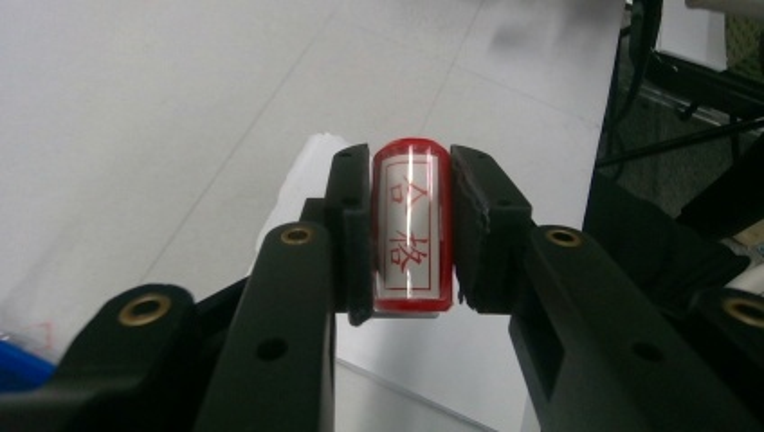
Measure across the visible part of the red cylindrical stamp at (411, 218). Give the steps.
Actual span ≈ 4.6 cm
Opposite edges: (410, 139), (413, 310)
Span in pixels = √((413 − 410)² + (310 − 139)²) = 171 px
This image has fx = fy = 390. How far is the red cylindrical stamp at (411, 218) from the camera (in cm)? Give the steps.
Distance = focal length × actual span / span in pixels = 390 × 4.6 / 171 = 10.5 cm
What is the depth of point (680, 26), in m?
0.680
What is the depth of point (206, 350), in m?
0.068
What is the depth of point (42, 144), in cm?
20.8
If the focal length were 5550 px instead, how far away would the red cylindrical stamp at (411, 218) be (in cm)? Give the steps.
Distance = focal length × actual span / span in pixels = 5550 × 4.6 / 171 = 149.3 cm
